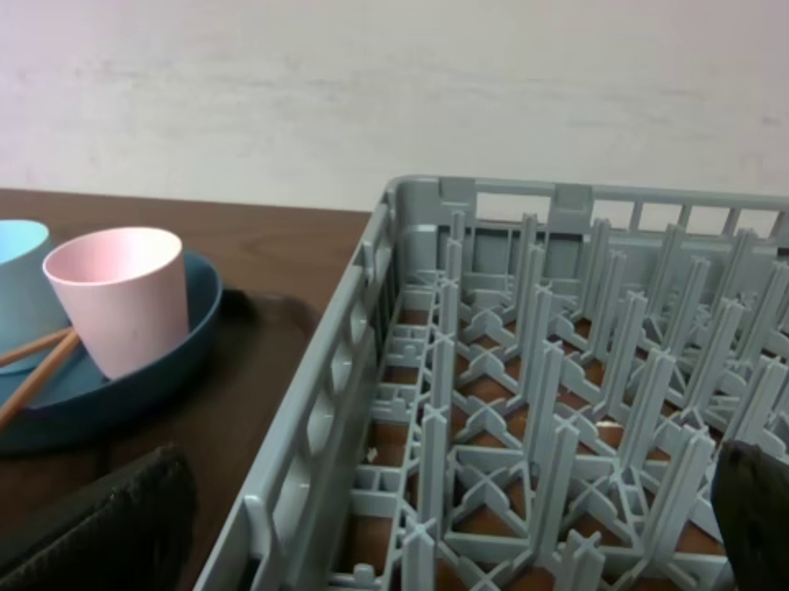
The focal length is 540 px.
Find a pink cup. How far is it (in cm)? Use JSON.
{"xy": [109, 261], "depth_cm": 34.6}
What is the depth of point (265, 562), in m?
0.17
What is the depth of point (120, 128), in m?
0.60
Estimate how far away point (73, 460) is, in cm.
29.7
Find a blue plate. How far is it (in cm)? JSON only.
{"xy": [83, 403], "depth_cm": 27.9}
